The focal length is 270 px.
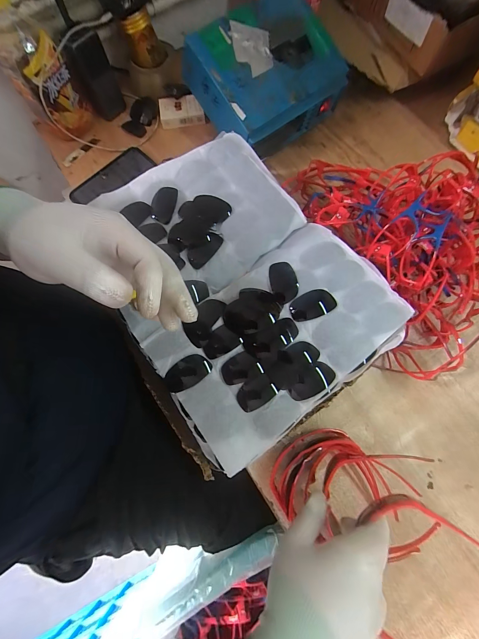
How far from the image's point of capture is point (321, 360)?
0.312 m

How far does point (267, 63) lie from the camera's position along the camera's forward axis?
45.3cm

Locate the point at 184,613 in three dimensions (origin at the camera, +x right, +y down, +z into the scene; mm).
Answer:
(-78, 412, 375)

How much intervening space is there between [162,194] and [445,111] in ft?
1.947

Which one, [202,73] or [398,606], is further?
[202,73]

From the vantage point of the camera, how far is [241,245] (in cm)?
36.1

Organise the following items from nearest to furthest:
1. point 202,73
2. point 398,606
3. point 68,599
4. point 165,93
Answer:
1. point 398,606
2. point 202,73
3. point 165,93
4. point 68,599

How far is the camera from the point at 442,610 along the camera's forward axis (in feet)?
1.123

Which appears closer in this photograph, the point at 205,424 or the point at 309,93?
the point at 205,424

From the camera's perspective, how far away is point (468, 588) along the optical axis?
349 millimetres

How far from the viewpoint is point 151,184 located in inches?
14.99

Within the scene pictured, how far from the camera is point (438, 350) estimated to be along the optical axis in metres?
0.428

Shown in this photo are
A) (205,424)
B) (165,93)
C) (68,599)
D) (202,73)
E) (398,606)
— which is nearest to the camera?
(205,424)

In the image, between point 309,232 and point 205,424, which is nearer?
point 205,424

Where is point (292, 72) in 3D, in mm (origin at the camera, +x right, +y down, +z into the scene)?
(94, -432, 469)

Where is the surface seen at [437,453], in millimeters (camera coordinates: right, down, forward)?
(288, 196, 389)

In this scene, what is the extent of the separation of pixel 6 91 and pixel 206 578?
0.872 metres

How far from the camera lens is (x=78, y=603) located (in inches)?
39.45

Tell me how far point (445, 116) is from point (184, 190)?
22.03 inches

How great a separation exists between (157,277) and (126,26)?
590 mm

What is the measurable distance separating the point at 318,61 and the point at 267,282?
456mm

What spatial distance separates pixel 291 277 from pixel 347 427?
0.241 meters

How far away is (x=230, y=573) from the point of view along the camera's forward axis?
38.4 centimetres
